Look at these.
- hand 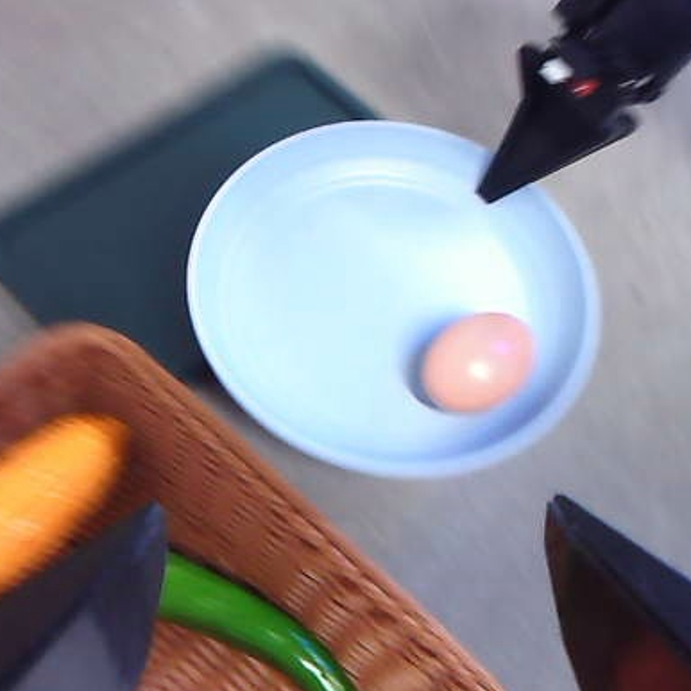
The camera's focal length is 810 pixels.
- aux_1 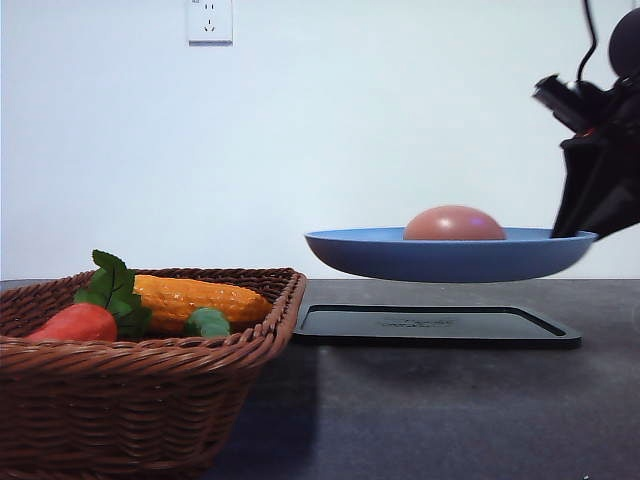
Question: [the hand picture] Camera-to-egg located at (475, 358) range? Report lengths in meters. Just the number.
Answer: 0.43

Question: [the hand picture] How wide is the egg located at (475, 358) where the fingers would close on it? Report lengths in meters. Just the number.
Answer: 0.06

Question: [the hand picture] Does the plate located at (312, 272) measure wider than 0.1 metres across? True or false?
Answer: True.

